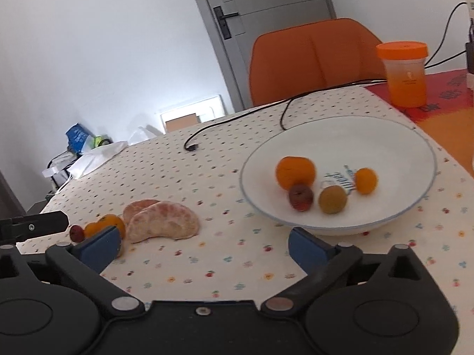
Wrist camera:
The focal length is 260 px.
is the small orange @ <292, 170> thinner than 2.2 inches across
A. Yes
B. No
A

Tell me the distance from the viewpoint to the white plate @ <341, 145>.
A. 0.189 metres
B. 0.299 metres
B

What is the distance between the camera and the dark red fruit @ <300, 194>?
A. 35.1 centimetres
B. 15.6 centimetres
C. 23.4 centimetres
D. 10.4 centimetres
C

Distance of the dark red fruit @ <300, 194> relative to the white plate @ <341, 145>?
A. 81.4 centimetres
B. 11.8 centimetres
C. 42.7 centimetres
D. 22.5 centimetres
B

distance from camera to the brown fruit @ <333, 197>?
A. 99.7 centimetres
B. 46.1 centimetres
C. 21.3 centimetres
C

